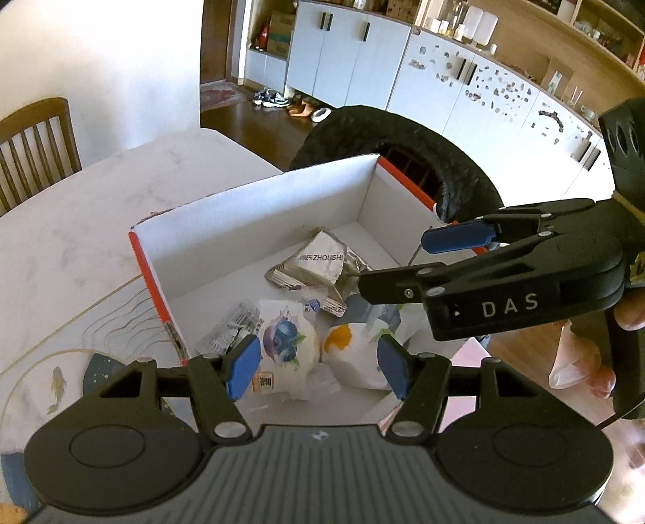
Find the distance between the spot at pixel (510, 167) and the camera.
roughly 1411 mm
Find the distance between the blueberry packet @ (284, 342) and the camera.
roughly 224 mm
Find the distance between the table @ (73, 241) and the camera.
roughly 307 mm
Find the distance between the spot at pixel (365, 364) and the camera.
roughly 254 mm
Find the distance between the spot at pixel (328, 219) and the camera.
roughly 375 mm
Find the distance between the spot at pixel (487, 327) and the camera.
roughly 97 mm
